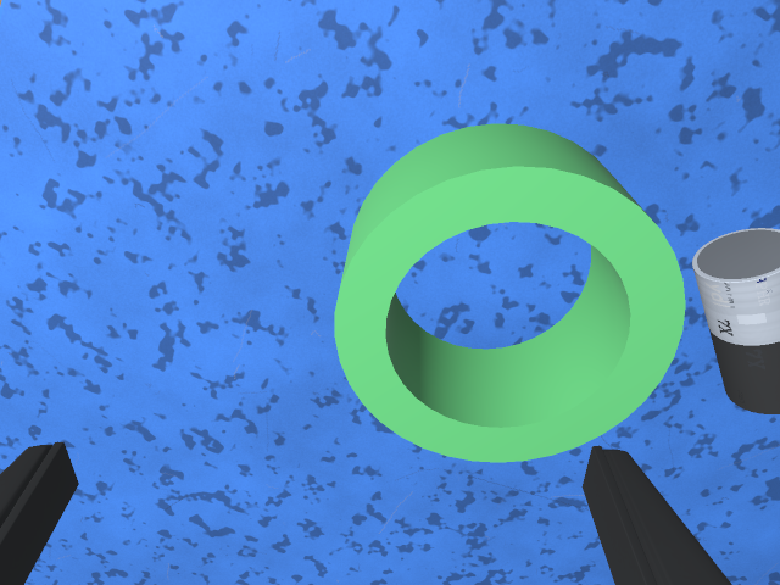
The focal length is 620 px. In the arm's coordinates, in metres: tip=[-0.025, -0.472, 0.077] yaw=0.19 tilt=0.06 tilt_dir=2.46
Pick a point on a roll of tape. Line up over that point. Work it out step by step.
Roll of tape: at (538, 373)
Where the gripper would land: (361, 273)
Offset right in the image: about 0.063 m
Offset up in the image: about -0.053 m
Image right, in the arm's axes = (cos(yaw), sin(yaw)) = (cos(0.19), sin(0.19)) = (0.982, 0.189)
Image up, in the arm's axes = (-sin(yaw), cos(yaw)) = (-0.189, 0.982)
Move = offset right * image right + offset up * image up = 0.063 * (0.982, 0.189) + (-0.053) * (-0.189, 0.982) = (0.072, -0.040) m
New position = tip + move = (-0.025, -0.472) + (0.072, -0.040) = (0.047, -0.512) m
Length of the move = sqrt(0.072^2 + (-0.040)^2) = 0.082 m
Already lined up (within 0.02 m)? 0.082 >= 0.02, so no
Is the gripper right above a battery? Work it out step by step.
Battery: at (744, 313)
Where the gripper would land: (361, 273)
Offset right in the image: about 0.126 m
Offset up in the image: about -0.020 m
Image right, in the arm's axes = (cos(yaw), sin(yaw)) = (cos(0.19), sin(0.19)) = (0.982, 0.189)
Image up, in the arm's axes = (-sin(yaw), cos(yaw)) = (-0.189, 0.982)
Move = offset right * image right + offset up * image up = 0.126 * (0.982, 0.189) + (-0.020) * (-0.189, 0.982) = (0.128, 0.004) m
New position = tip + move = (-0.025, -0.472) + (0.128, 0.004) = (0.103, -0.468) m
Length of the move = sqrt(0.128^2 + 0.004^2) = 0.128 m
Lined up (within 0.02 m)? 0.128 >= 0.02, so no
